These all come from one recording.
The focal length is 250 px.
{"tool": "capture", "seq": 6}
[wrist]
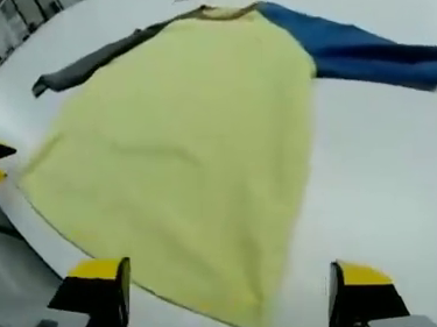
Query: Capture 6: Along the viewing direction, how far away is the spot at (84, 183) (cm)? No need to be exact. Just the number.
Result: 23
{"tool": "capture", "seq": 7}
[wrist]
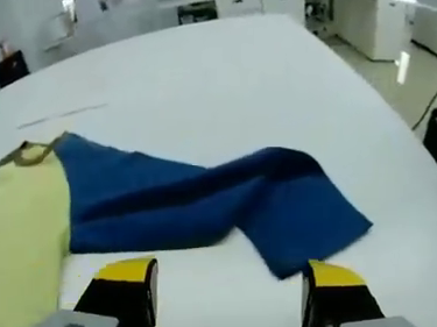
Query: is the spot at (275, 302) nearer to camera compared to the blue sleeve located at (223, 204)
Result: yes
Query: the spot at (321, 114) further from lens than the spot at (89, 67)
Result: no
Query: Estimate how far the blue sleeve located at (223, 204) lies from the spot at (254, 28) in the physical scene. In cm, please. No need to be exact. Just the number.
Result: 65
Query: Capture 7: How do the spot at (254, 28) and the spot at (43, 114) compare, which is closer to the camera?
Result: spot at (43, 114)
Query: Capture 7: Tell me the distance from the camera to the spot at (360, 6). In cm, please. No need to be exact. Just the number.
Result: 204
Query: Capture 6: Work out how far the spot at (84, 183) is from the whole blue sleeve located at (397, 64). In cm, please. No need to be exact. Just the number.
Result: 37
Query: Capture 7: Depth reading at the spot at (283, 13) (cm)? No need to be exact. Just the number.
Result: 185
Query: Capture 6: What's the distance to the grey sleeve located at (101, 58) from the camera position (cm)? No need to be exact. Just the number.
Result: 39
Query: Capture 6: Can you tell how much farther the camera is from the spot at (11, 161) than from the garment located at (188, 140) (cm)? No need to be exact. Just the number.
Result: 9
